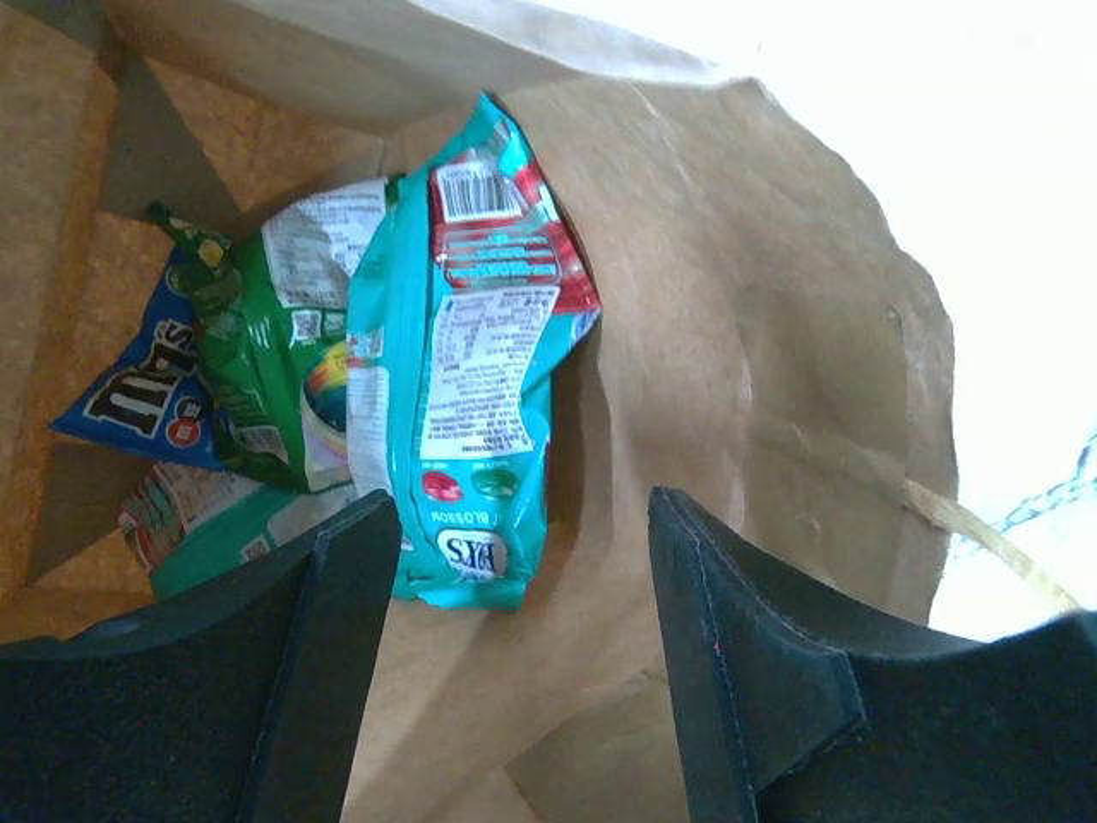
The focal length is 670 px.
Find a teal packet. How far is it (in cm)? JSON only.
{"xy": [473, 299], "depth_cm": 21.1}
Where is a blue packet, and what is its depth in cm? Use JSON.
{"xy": [146, 407], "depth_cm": 29.6}
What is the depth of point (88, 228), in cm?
28.7
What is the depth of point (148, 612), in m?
0.076
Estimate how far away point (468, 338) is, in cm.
21.0
